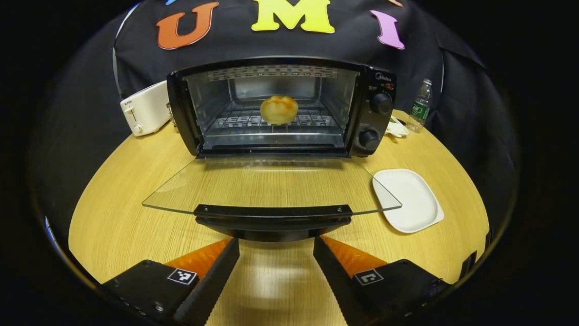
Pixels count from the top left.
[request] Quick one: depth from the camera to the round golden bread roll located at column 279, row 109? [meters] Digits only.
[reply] 0.252
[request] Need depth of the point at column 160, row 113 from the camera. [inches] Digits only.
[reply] 14.3
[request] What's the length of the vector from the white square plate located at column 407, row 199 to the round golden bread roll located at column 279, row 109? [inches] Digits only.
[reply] 10.4
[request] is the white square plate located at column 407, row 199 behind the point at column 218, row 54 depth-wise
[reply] nope
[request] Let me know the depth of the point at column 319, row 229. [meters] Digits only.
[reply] 0.117
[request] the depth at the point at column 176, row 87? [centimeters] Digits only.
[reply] 16.1
